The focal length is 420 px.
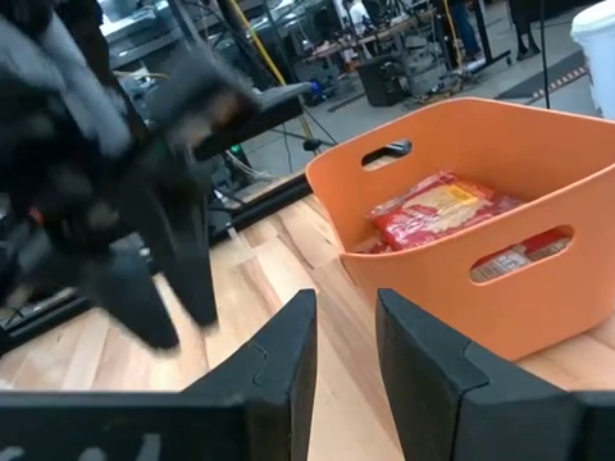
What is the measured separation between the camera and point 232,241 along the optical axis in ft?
2.24

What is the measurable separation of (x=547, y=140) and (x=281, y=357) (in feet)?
0.97

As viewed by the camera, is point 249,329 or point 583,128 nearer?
point 583,128

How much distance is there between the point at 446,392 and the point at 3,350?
785 millimetres

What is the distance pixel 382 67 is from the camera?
369.3 centimetres

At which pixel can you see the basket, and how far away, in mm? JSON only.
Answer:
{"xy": [493, 243], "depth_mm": 217}

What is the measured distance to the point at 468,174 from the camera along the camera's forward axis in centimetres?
41.3

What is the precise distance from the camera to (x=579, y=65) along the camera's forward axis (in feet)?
9.67

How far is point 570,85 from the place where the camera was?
276.3 centimetres

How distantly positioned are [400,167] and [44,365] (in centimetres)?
52.4

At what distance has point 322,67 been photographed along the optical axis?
4.12m

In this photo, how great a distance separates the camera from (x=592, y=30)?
1.97m

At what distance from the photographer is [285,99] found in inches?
39.13

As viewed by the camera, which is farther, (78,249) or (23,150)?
(78,249)

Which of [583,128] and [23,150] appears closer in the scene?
[23,150]

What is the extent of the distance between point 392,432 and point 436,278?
0.11 meters

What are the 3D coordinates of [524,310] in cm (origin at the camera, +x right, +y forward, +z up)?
(13.4, 25.3, -4.9)

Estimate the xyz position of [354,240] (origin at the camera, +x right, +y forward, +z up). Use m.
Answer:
(0.051, 0.451, -0.010)
